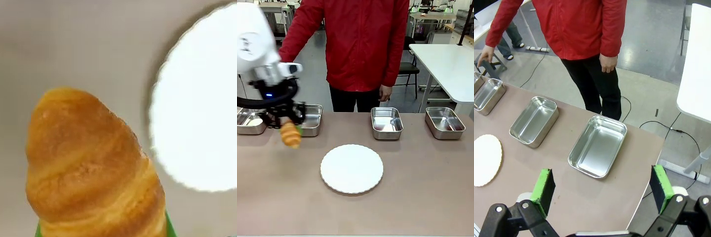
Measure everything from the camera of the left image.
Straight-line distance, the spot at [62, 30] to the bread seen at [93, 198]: 0.18 m.
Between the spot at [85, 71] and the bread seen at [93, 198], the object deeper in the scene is the spot at [85, 71].
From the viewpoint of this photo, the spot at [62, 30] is 0.24 m away.
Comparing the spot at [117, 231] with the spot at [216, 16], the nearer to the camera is the spot at [117, 231].
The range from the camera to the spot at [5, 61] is 0.24 m.
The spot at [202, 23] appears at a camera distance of 0.26 m.
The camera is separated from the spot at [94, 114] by 0.10 m.
